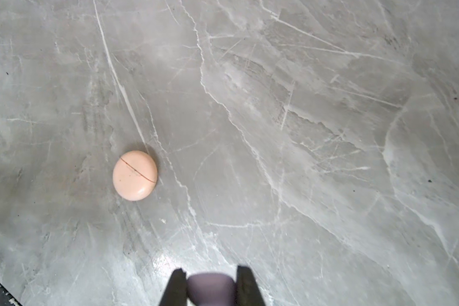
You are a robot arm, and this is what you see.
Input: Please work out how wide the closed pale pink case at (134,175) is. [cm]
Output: Approximately 5.0 centimeters.
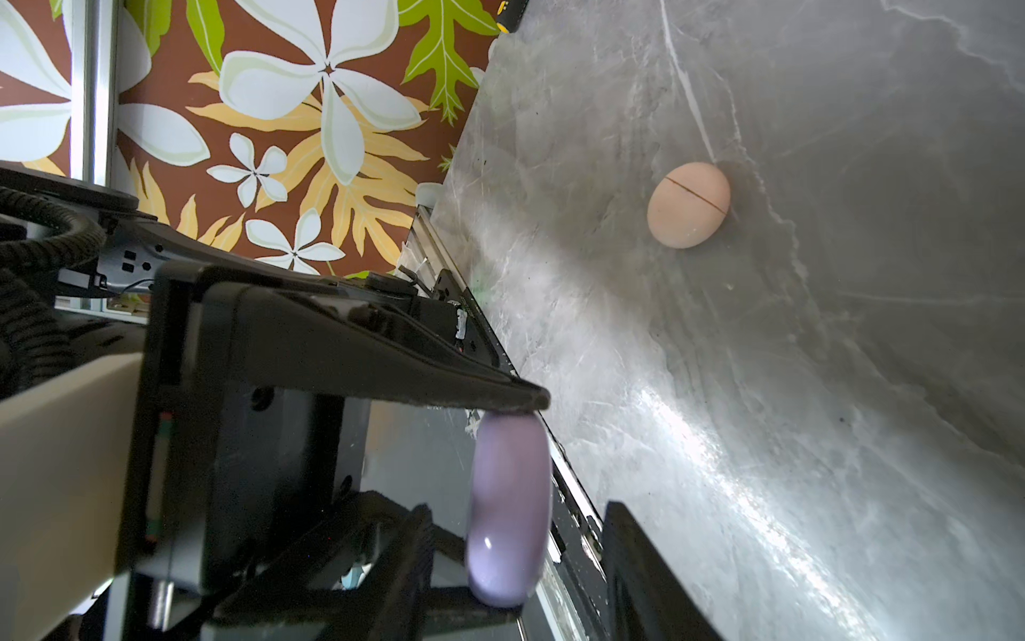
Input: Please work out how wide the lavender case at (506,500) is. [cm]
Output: Approximately 2.0 centimeters.
